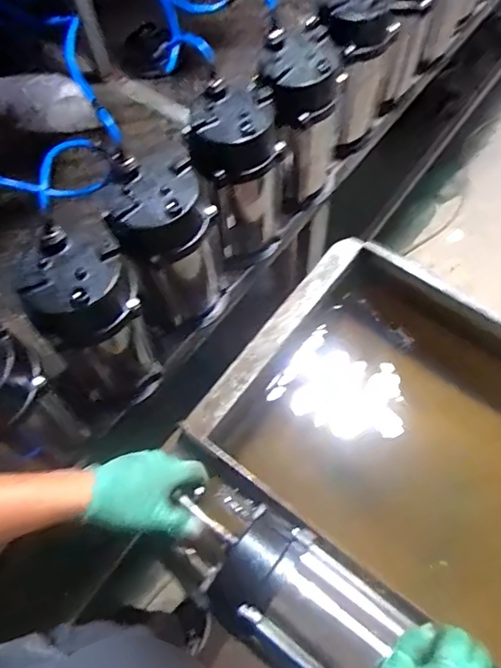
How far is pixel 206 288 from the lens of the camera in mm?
762

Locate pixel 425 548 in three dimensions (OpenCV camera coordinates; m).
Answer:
(0.291, 0.355, 0.858)

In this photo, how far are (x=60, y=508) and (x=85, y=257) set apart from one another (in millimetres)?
266

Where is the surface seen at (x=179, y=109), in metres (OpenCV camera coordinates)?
(-0.138, -0.434, 1.003)

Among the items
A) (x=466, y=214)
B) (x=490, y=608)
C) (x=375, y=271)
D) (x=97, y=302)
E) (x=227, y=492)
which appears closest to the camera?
(x=97, y=302)

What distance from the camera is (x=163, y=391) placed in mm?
1168

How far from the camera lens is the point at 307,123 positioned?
734 mm

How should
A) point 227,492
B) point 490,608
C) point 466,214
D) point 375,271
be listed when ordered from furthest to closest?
1. point 466,214
2. point 375,271
3. point 490,608
4. point 227,492

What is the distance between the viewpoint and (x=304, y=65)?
0.693 metres

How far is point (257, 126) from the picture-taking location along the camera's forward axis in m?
0.667

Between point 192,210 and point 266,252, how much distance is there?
0.842ft

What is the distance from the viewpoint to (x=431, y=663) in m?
0.460

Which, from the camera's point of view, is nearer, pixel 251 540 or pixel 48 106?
pixel 251 540

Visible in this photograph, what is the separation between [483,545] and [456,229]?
1217mm

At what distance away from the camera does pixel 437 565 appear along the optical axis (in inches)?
33.10

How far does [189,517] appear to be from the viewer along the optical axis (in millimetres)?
547

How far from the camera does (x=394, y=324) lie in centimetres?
108.4

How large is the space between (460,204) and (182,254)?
1487 millimetres

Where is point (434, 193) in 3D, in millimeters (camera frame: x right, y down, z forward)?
(664, -508, 1867)

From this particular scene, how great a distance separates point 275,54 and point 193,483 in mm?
578

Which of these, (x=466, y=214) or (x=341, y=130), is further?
(x=466, y=214)

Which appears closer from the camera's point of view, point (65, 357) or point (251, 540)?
point (251, 540)

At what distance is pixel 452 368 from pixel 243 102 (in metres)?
0.763
